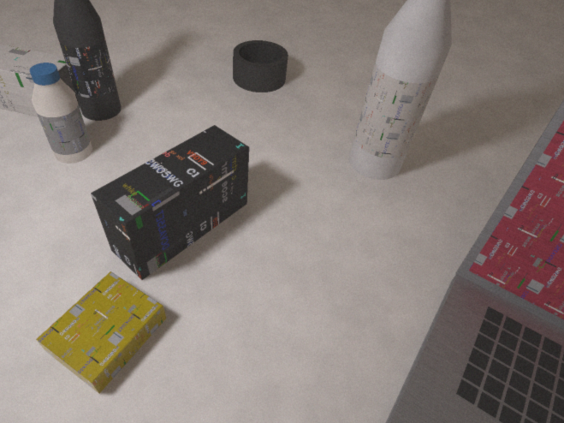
Of the surface at (x=237, y=186) and the box at (x=103, y=330), the more remote from the camera is the surface at (x=237, y=186).
Behind the surface at (x=113, y=360), at a greater camera distance, sits the surface at (x=222, y=116), by 0.30 m.
The bottle at (x=59, y=115) lies at roughly 0.49 m from the camera.
Between the surface at (x=220, y=17) and the surface at (x=455, y=421), the one that lies farther from the camera is the surface at (x=220, y=17).
Measured from the camera, the surface at (x=457, y=402) is 0.37 m away.
The surface at (x=21, y=307) appears at a camera distance of 0.40 m.
